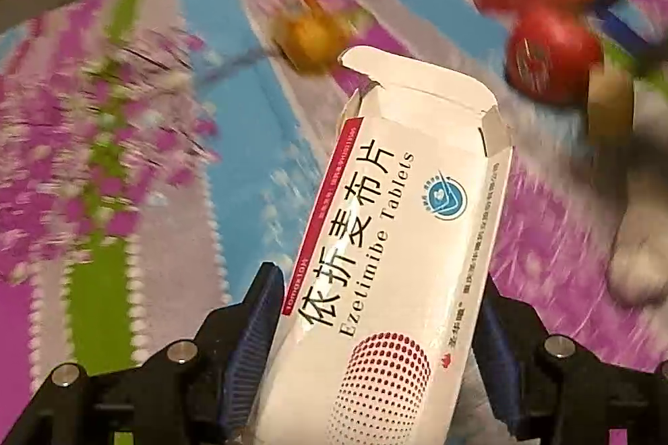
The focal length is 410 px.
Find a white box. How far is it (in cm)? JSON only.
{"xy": [343, 438], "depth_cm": 8.5}
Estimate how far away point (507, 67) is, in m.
0.302
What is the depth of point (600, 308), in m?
0.175
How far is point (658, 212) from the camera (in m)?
0.178
